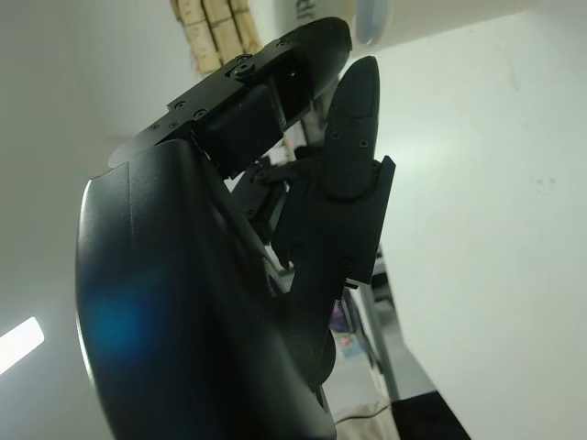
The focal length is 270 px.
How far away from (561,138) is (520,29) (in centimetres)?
7.2

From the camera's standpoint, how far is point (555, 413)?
244 millimetres

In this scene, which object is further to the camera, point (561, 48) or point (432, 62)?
point (432, 62)

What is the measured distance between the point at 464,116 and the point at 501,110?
0.041 metres

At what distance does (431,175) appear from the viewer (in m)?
0.328

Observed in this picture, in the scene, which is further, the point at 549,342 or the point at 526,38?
the point at 549,342

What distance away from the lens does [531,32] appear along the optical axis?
156 millimetres

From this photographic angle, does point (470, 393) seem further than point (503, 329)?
Yes

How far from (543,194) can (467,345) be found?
291mm

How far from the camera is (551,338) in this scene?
8.89 inches

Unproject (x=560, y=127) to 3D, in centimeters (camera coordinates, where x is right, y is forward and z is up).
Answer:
(16.6, 16.0, 5.1)

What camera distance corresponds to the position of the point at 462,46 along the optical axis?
0.215 meters

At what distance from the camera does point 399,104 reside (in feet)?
1.139

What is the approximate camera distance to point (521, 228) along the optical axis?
221 millimetres

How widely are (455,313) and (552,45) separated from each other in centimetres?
35.6

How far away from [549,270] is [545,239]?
0.088ft

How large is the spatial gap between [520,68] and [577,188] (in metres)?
0.084

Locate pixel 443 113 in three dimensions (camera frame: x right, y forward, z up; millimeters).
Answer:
(154, 267, 98)

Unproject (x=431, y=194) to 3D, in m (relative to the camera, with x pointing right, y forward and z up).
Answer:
(0.183, 0.343, 0.023)

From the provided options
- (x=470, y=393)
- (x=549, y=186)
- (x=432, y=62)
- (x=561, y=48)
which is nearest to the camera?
(x=561, y=48)

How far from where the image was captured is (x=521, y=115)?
0.608ft

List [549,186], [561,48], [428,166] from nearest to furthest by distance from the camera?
[561,48], [549,186], [428,166]

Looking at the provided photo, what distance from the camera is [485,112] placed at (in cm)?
21.6
